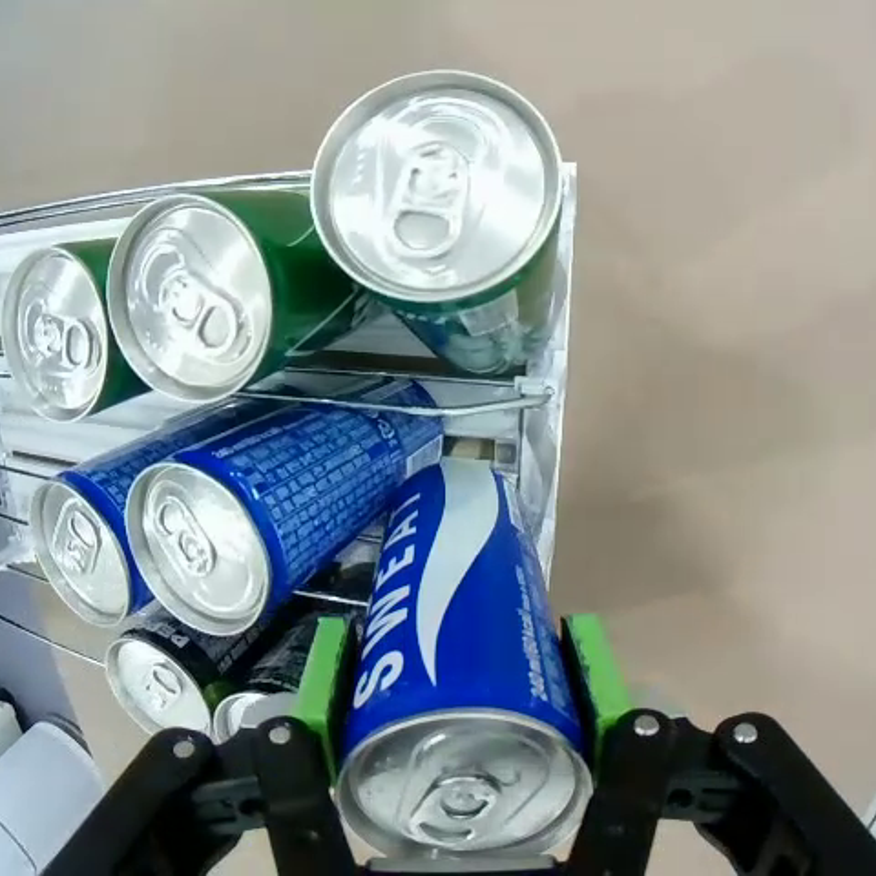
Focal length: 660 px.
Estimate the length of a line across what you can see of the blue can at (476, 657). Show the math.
Actual size ≈ 4.3 cm
Edges: (356, 664), (561, 653)
Size in the image = √((561 - 356)² + (664 - 653)²) = 205 px
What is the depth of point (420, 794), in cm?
10.8
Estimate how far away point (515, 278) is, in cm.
12.7
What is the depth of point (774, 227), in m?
0.237
